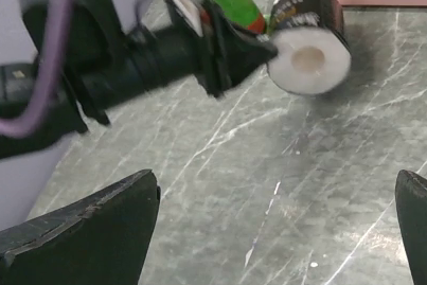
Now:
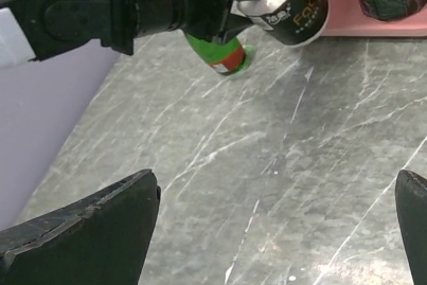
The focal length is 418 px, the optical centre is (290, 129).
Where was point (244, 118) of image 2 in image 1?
[265, 93]
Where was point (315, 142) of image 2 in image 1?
[339, 121]
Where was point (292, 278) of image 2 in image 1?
[314, 264]
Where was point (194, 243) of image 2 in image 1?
[214, 223]
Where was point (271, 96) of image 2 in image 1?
hidden
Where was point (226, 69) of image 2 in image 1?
hidden
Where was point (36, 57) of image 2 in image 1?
moved
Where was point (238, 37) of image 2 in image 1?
[259, 6]
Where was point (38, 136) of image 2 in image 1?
hidden
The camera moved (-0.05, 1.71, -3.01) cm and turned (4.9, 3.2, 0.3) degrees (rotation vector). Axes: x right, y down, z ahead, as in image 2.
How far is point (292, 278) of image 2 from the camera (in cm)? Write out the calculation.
Match in image 1: (314, 264)
Lens distortion: small
With the camera's turn undone = (314, 264) rotated by (-4.9, -3.2, -0.3) degrees = (292, 304)
Shift in y = 304 − 278 = 26 px
Pixels from centre = 304 − 129 = 175 px
Depth = (focal length × move down − pixels from centre × move ahead) / shift = (418 × 1.71 − 175 × (-3.01)) / 26 = (714.78 − (-526.75)) / 26 = 1241.53 / 26 = 47.8 cm
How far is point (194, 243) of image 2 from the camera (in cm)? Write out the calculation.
Match in image 1: (214, 223)
Lens distortion: small
With the camera's turn undone = (214, 223) rotated by (-4.9, -3.2, -0.3) degrees = (188, 263)
Shift in y = 263 − 243 = 20 px
Pixels from centre = 263 − 129 = 134 px
Depth = (focal length × move down − pixels from centre × move ahead) / shift = (418 × 1.71 − 134 × (-3.01)) / 20 = (714.78 − (-403.34)) / 20 = 1118.12 / 20 = 55.9 cm
